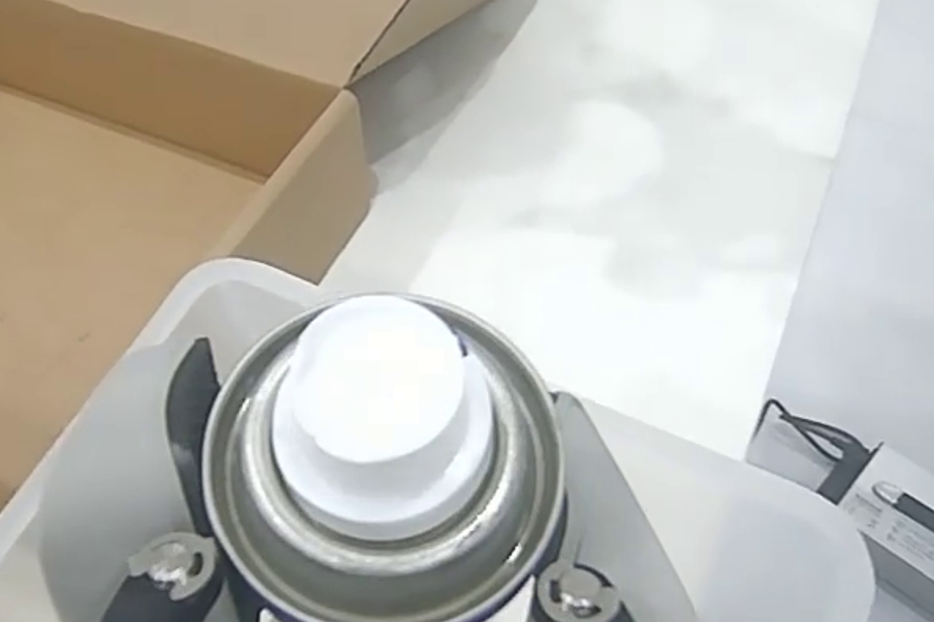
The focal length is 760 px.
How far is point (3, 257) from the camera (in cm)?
36.2
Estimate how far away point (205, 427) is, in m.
0.114
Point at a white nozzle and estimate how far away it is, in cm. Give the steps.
Location: (383, 410)
Edge pixels: (382, 296), (382, 540)
Size in pixels = 540 - 296 = 244 px
Actual size ≈ 3.1 cm
Depth = focal length · actual size / size in pixels = 760 · 3.1 / 244 = 9.7 cm
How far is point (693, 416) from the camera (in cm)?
29.6
